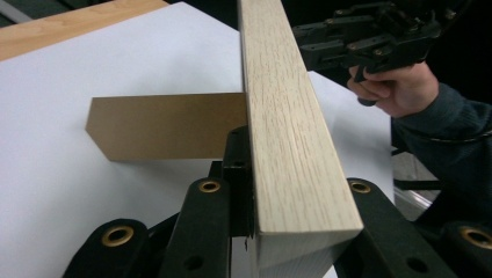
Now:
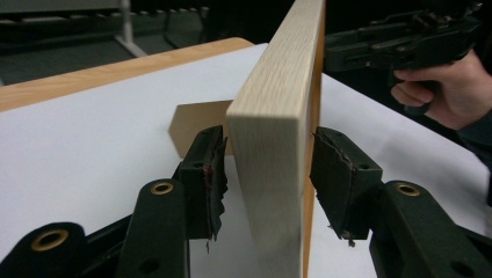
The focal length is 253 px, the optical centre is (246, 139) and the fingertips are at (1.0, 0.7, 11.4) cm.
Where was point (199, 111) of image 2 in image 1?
[123, 106]
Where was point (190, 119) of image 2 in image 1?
[115, 116]
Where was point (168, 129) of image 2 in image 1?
[85, 127]
